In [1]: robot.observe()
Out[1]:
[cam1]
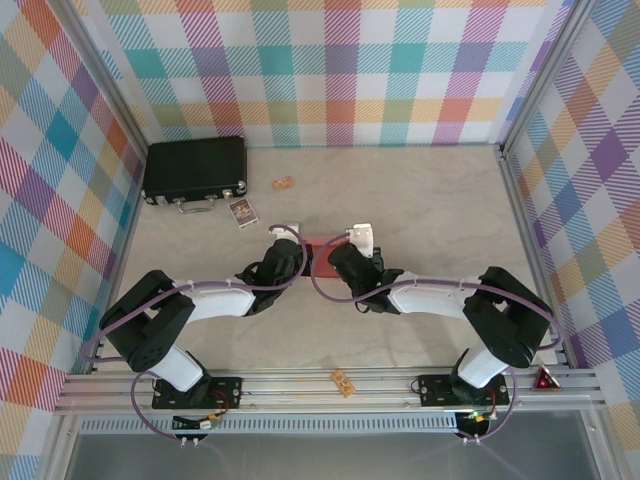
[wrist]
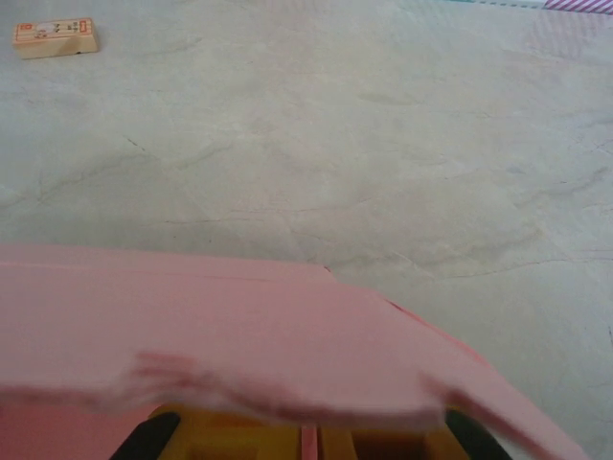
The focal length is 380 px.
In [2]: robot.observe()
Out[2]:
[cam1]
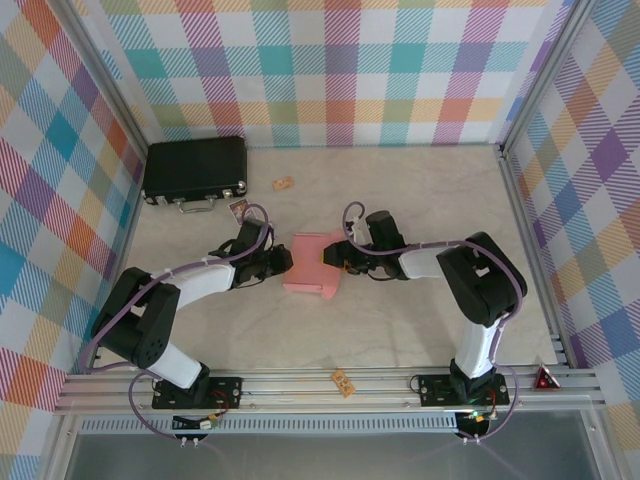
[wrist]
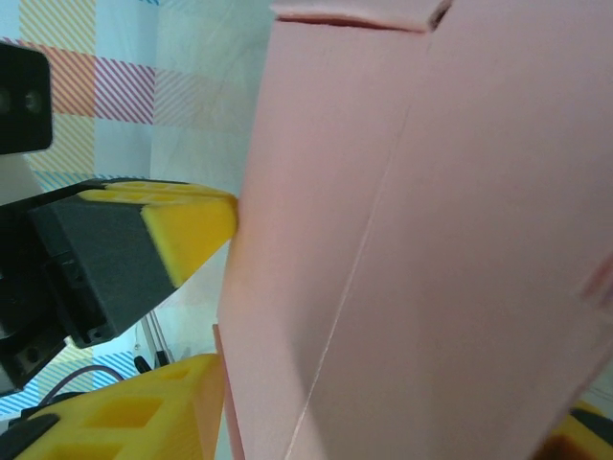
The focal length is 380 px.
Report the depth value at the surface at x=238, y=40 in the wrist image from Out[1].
13.5in

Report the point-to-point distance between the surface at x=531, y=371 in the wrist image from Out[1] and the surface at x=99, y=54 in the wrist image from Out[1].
15.2in

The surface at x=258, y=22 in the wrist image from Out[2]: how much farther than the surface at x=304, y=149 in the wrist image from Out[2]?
5.1in

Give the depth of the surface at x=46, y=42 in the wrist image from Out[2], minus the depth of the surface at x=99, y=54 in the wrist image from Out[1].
7.5in

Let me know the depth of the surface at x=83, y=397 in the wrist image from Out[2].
2.7in

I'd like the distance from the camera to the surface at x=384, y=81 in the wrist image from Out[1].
12.7in

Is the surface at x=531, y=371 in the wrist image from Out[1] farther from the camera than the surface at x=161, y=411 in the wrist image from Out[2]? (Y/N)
Y

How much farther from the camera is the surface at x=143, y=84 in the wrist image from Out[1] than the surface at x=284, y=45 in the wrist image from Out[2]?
6.7in

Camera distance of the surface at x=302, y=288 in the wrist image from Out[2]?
4.1in

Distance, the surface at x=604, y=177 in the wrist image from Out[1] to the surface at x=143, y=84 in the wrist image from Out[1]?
14.2in

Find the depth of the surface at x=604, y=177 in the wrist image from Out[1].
10.9in

